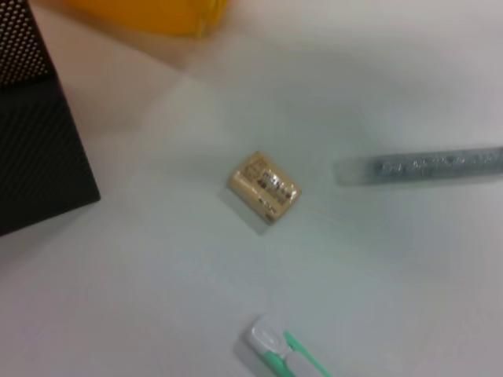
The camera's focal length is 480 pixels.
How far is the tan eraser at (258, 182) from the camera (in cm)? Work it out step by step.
Actual size: about 3.1 cm
Endpoints: (241, 166), (287, 209)
Size in pixels = sqrt((287 - 241)^2 + (209 - 166)^2) = 63 px
Depth = focal length * actual size / size in pixels = 480 * 3.1 / 63 = 23.6 cm
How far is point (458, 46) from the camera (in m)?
0.309
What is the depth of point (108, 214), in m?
0.232
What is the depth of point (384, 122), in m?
0.280
